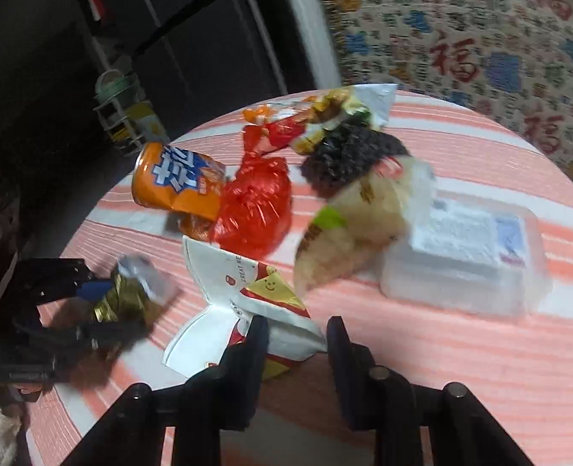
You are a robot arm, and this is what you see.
The distance between the lens and the black bag located at <351, 154> is 6.0 inches.
The orange chip can located at <173, 180> has a depth from the camera of 7.1 inches.
From the lens, the rack located at <117, 104> is about 57.2 inches away.
The red plastic bag located at <258, 206> is at a depth of 6.5 inches.
In camera coordinates, the surface at <432, 101> has a depth of 11.1 inches.
Of the surface at <266, 277> and the surface at <283, 256>, the more distant from the viewpoint is the surface at <283, 256>.
